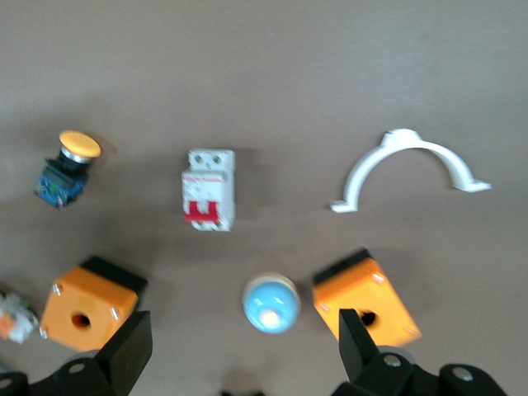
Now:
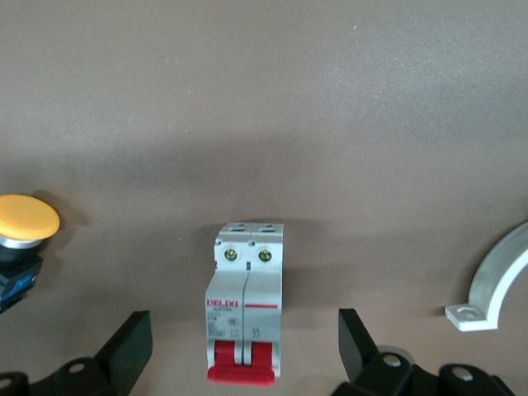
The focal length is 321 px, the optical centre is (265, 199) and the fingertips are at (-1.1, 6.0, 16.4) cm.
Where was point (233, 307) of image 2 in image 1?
[198, 181]
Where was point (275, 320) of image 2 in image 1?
[221, 188]
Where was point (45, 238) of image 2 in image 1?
[93, 157]
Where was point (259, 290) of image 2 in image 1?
[212, 174]
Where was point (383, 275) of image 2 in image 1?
[293, 182]
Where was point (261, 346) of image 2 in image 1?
[213, 203]
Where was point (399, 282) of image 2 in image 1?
[302, 186]
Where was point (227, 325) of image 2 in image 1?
[194, 191]
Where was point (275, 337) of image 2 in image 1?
[221, 199]
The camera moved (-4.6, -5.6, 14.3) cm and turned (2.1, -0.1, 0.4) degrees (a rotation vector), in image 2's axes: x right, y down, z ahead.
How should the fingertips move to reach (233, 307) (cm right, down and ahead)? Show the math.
Same point in image 1: (198, 181)
Lens distortion: small
Corrected for the turn = (198, 181) rotated by (-2.1, 0.1, -0.4) degrees = (199, 193)
Parallax in y = 193 - 307 = -114 px
Pixels from centre = 193 - 199 = -6 px
Depth = (focal length * move down - pixels from centre * move ahead) / parallax = (321 * (-5.6) - (-6) * 14.3) / (-114) = (-1797.6 - (-85.8)) / (-114) = -1711.8 / (-114) = 15.0 cm
Right of the camera = (x - centre x) * depth / focal length = (233 - 265) * 15.0 / 321 = -1.5 cm
Down from the camera = (y - centre y) * depth / focal length = (307 - 199) * 15.0 / 321 = 5.0 cm
From the fingertips = (right, down, depth) - fingertips = (-1.5, 5.0, 15.0) - (-1.1, 6.0, 16.4) = (-0.4, -1.0, -1.4) cm
Is that point where the fingertips would close? maybe
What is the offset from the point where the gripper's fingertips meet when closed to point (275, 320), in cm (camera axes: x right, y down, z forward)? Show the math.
Same point in image 1: (221, 188)
Lens distortion: small
Corrected for the turn = (221, 188) rotated by (-2.1, 0.1, -0.4) degrees = (222, 200)
Parallax in y = 200 - 320 = -120 px
Pixels from centre = 200 - 199 = 1 px
Depth = (focal length * move down - pixels from centre * move ahead) / parallax = (321 * (-5.6) - 1 * 14.3) / (-120) = (-1797.6 - 14.3) / (-120) = -1811.9 / (-120) = 15.1 cm
Right of the camera = (x - centre x) * depth / focal length = (275 - 265) * 15.1 / 321 = 0.5 cm
Down from the camera = (y - centre y) * depth / focal length = (320 - 199) * 15.1 / 321 = 5.7 cm
From the fingertips = (right, down, depth) - fingertips = (0.5, 5.7, 15.1) - (-1.1, 6.0, 16.4) = (1.6, -0.3, -1.3) cm
Is that point where the fingertips would close? yes
